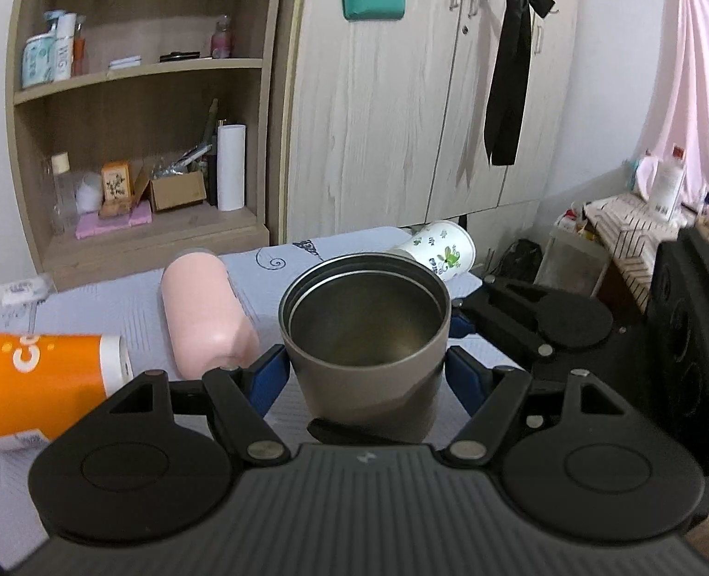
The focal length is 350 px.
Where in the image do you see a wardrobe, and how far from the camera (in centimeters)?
[406,100], 63.0 centimeters

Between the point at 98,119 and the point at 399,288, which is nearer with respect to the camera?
the point at 399,288

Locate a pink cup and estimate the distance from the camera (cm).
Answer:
(205, 317), 20.4 cm

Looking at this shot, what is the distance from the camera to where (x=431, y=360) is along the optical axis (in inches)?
4.88

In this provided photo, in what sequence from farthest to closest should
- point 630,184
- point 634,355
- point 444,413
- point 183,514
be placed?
point 630,184, point 444,413, point 634,355, point 183,514

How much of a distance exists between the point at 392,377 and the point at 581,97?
1416 mm

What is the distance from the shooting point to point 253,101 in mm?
557

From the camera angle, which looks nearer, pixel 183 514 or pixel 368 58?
pixel 183 514

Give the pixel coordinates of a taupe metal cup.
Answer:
(364, 349)

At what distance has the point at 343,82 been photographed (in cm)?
53.8

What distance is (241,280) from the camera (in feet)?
1.110

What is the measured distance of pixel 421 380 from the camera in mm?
125

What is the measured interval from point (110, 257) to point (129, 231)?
0.086 metres

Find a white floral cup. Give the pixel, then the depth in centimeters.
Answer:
[441,252], 33.7 centimeters

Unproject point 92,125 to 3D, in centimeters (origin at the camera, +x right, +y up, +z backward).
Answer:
(-60.6, 35.9, -55.2)

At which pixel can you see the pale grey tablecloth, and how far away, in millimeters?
(129, 303), 280 millimeters

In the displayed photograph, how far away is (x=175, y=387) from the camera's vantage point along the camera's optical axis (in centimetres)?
9.2

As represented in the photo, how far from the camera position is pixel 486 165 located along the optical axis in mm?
899

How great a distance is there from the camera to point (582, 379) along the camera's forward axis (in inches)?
3.15

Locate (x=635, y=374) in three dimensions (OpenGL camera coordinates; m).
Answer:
(0.120, -0.040, -0.108)

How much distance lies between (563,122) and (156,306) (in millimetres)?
1443

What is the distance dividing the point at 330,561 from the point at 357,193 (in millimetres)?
702
